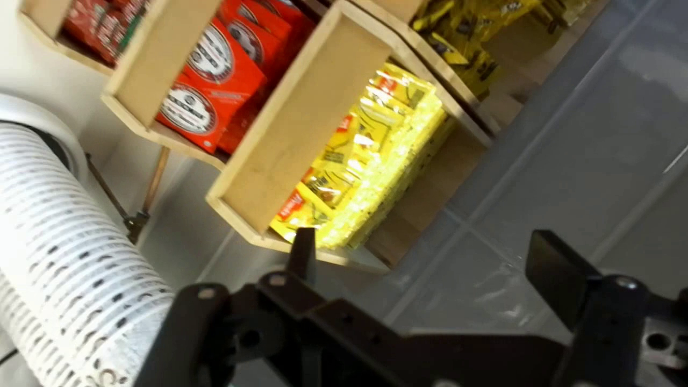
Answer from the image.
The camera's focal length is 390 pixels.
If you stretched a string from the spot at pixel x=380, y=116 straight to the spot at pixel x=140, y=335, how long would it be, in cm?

Around 23.7 cm.

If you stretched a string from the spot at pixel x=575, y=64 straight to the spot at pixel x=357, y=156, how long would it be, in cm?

Around 22.6 cm.

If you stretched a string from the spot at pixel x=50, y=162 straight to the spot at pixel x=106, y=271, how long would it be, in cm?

Around 13.7 cm.

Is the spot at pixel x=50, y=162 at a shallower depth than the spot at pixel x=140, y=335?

no

